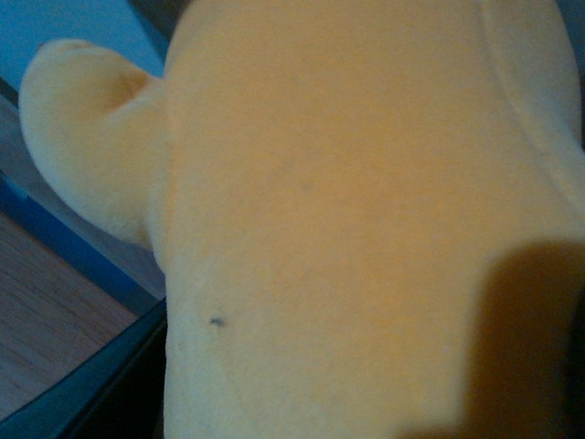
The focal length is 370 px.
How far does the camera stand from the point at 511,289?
0.205 ft

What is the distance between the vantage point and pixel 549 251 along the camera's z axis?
64 millimetres

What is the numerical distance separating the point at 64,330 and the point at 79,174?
8.2 cm

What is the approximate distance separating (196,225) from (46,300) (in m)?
0.11

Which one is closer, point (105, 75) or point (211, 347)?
point (211, 347)

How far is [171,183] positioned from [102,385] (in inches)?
1.61

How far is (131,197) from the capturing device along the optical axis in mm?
84

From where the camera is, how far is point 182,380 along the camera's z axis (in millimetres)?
73

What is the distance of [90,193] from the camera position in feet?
0.29

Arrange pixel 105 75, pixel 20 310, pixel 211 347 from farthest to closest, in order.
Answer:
pixel 20 310 > pixel 105 75 > pixel 211 347

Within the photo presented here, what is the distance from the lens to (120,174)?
3.36 inches

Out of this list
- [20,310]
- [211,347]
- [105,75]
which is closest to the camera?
[211,347]

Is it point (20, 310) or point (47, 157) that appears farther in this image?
point (20, 310)

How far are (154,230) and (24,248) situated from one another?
0.10m

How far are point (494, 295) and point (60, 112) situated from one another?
106mm

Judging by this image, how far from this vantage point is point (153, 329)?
0.08 m

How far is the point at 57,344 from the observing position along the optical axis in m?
0.14

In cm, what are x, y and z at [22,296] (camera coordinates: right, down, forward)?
(-10.1, 2.7, 13.4)

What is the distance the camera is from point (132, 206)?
8.5cm

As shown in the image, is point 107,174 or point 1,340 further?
point 1,340

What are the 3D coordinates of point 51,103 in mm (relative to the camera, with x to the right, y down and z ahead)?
(-62, -31, 93)

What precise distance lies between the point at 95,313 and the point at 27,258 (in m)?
0.03

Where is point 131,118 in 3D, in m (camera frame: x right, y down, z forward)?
(-0.039, -0.025, 0.086)
